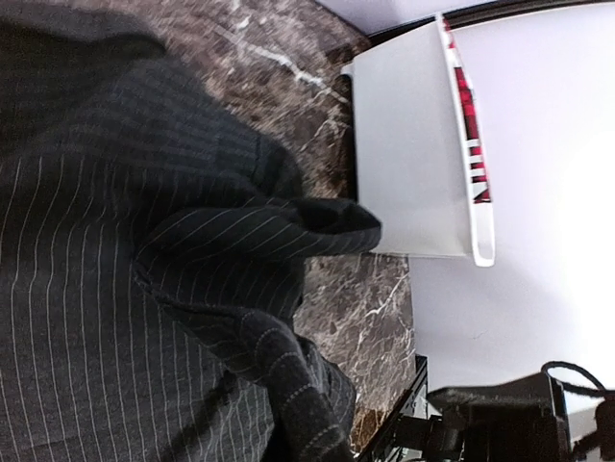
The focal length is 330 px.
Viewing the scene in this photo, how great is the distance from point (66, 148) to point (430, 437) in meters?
0.601

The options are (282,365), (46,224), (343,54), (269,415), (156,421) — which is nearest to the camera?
(282,365)

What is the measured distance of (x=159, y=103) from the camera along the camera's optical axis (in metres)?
0.180

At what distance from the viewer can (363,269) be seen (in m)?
0.465

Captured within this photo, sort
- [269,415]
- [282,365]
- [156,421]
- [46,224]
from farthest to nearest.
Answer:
[269,415] → [156,421] → [46,224] → [282,365]

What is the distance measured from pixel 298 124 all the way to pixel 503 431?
0.351 metres

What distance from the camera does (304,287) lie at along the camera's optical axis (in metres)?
0.344

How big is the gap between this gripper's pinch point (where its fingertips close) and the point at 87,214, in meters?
0.149

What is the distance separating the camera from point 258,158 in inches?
11.80

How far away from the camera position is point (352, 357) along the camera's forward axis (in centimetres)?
42.8

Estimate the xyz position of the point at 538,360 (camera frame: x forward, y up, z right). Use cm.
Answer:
(52.5, -26.6, 49.9)

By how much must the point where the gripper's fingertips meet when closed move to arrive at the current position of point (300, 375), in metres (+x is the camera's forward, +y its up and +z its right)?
(0.003, 0.010, -0.002)

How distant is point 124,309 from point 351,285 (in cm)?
30.4

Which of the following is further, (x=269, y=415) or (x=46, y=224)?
(x=269, y=415)

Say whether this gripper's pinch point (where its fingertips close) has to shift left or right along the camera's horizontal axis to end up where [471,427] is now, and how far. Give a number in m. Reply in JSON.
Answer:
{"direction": "right", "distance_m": 0.103}

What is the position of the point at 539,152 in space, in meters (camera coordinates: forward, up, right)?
(0.492, 0.149, 0.451)

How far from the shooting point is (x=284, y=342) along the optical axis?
0.351 ft

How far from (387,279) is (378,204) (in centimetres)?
18.2

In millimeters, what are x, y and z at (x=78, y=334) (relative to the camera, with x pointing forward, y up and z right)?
(166, -63, -137)

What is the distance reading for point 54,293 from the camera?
157 mm

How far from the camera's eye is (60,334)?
0.157 metres

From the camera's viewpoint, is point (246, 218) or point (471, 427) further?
point (246, 218)

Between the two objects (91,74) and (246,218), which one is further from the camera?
(246,218)

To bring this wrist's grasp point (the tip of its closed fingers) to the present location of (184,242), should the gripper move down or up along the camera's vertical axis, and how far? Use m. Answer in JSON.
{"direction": "up", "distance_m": 0.047}

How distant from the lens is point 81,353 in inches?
6.50

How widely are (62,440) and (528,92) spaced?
788 millimetres

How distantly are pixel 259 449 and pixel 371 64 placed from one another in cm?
49.6
